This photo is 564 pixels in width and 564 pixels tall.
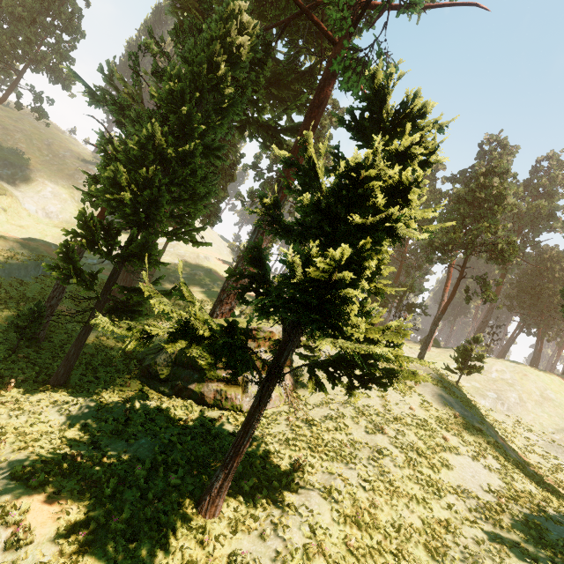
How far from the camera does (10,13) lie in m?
42.7

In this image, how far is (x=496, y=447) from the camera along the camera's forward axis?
1784 cm

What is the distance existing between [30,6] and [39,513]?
68.1 meters

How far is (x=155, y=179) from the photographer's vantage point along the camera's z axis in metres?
14.2

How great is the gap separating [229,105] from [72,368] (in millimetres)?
18076

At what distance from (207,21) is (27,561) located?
29394 mm

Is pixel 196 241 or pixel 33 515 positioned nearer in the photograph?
pixel 33 515

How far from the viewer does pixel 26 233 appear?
43.6 meters

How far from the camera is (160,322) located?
2848 centimetres

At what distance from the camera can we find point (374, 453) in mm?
13914

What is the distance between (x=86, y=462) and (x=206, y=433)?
4961 millimetres

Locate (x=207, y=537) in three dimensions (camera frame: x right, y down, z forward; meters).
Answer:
(-2.29, 7.85, 8.67)

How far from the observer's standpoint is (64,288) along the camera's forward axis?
20.4 metres

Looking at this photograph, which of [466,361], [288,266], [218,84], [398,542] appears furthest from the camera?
[466,361]

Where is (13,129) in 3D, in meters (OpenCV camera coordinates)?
(-58.16, -32.95, 61.12)

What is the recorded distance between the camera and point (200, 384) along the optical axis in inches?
666

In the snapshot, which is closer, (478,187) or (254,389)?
(254,389)

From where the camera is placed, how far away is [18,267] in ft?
87.0

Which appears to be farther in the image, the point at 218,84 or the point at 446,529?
the point at 218,84

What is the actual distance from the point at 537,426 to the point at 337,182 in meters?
35.4

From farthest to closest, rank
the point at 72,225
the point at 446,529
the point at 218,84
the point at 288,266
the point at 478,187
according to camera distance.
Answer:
the point at 72,225
the point at 478,187
the point at 218,84
the point at 446,529
the point at 288,266

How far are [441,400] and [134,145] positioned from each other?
81.3 ft

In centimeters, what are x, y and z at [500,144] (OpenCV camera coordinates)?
(3485, -2181, 4488)
